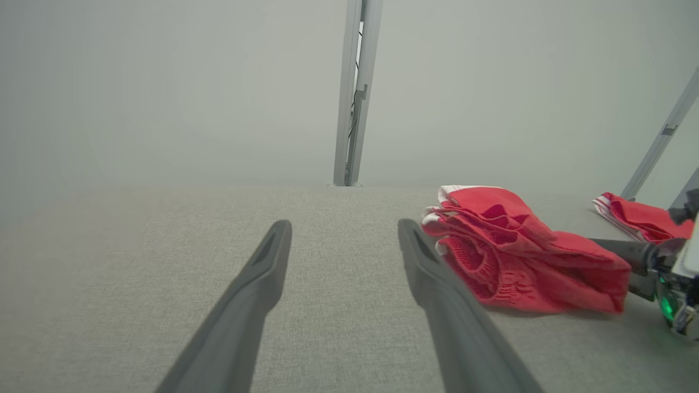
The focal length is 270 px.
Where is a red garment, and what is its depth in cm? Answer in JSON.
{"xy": [530, 268], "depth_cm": 21.7}
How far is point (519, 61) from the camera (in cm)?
65.1
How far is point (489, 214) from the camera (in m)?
0.250
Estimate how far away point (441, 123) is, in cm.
70.9
